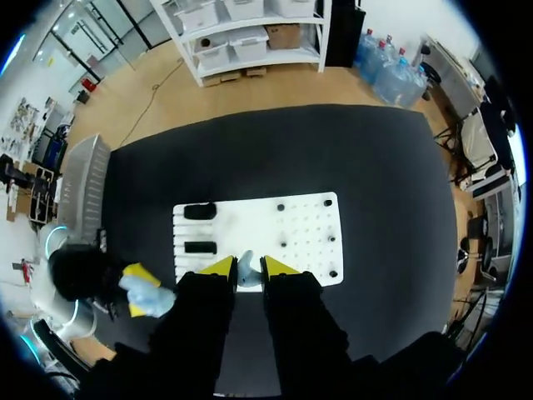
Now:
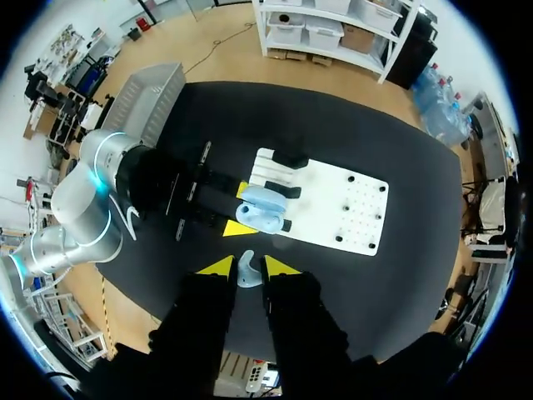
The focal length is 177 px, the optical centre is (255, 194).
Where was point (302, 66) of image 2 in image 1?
[239, 84]
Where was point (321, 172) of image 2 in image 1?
[240, 212]
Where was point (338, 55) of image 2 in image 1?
[270, 60]
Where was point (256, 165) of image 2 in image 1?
[176, 225]
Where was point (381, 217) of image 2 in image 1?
[335, 237]
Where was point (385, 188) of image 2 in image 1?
[331, 201]
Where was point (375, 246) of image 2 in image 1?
[338, 273]
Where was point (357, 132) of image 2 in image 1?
[278, 144]
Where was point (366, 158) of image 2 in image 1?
[296, 172]
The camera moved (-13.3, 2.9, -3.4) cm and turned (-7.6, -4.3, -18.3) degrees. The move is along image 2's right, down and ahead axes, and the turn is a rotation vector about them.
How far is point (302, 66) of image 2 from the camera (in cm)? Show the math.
Match in image 1: (239, 84)
Lens distortion: too large to triangulate
Depth ≈ 123.2 cm
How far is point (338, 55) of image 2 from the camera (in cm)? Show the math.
Match in image 1: (270, 60)
Lens distortion: too large to triangulate
Depth ≈ 102.9 cm
